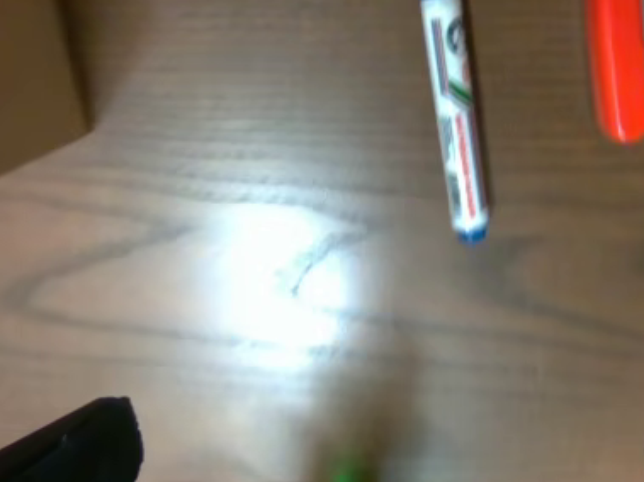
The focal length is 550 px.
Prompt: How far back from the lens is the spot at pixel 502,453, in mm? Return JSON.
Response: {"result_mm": 297}

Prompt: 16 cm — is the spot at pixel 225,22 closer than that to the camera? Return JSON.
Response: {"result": false}

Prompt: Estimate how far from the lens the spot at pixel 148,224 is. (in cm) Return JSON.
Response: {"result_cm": 26.6}

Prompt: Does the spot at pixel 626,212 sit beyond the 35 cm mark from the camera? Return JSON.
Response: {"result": false}

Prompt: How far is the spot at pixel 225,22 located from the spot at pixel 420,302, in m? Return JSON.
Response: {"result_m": 0.150}

